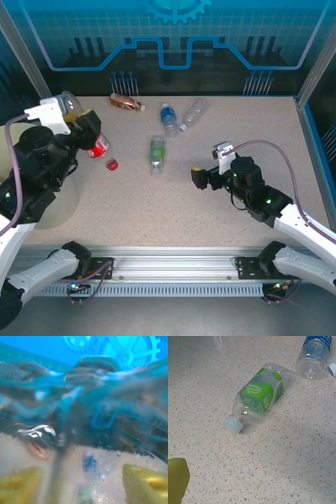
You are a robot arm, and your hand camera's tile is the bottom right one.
How far forward along the gripper's axis does the blue-labelled bottle at (315, 350) sit relative to the gripper's fingertips, in m? Answer in JSON.
=> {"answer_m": 0.339}
How far apart sideways are the gripper tips and the blue-labelled bottle at (315, 350), and in what direction, in m? Answer in JSON. Count right as positive.
=> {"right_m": 0.074}
